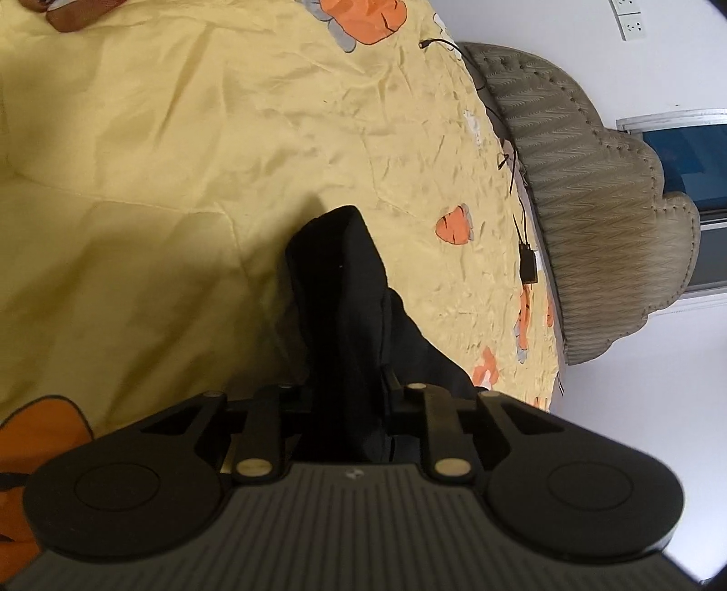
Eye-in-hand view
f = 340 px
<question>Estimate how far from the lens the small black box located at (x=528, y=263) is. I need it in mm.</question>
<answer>The camera is 643mm from the small black box located at (x=528, y=263).</answer>
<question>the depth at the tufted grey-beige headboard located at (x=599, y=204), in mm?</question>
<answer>It's about 993mm away.</answer>
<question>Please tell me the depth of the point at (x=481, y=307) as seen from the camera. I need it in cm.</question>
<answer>40cm, roughly.</answer>
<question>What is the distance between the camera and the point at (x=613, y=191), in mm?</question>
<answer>It's about 920mm away.</answer>
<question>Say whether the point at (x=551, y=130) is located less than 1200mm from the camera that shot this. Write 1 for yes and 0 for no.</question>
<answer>1</answer>
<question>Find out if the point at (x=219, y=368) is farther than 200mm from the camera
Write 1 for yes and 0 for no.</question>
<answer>0</answer>
